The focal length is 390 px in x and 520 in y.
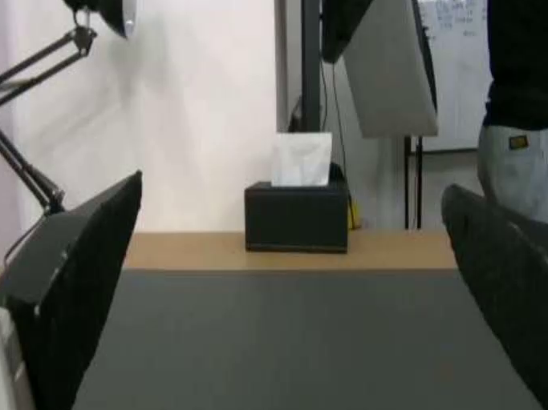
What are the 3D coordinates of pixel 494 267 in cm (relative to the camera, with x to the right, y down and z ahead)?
(5.9, 1.3, 10.6)

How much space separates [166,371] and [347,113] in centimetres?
285.5

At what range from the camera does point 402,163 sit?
10.042 ft

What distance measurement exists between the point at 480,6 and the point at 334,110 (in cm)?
110.8

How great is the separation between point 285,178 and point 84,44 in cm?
45.8

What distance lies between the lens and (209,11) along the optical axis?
0.912m

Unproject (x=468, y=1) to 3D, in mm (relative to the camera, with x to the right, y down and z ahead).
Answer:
(1293, -1019, 2608)

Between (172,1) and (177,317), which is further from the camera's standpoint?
(172,1)

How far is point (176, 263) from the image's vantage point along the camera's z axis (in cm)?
71.8

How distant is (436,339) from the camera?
1.437 ft

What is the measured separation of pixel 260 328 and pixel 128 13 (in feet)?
1.915

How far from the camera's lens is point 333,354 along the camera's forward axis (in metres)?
0.415

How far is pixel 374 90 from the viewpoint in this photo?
2040 millimetres

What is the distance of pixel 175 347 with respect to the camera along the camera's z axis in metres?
0.437

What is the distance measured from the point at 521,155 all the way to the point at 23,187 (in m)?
1.531

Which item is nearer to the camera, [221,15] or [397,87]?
[221,15]

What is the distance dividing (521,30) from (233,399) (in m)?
1.379

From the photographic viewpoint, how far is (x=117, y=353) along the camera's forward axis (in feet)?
1.409

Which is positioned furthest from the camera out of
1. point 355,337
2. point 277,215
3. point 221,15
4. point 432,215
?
point 432,215

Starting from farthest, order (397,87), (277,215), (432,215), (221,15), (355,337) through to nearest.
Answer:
(432,215)
(397,87)
(221,15)
(277,215)
(355,337)

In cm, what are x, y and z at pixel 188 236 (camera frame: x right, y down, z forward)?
(-19.8, 5.5, 89.7)

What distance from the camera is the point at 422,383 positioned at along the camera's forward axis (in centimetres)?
36.3

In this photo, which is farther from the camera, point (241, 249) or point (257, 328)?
point (241, 249)
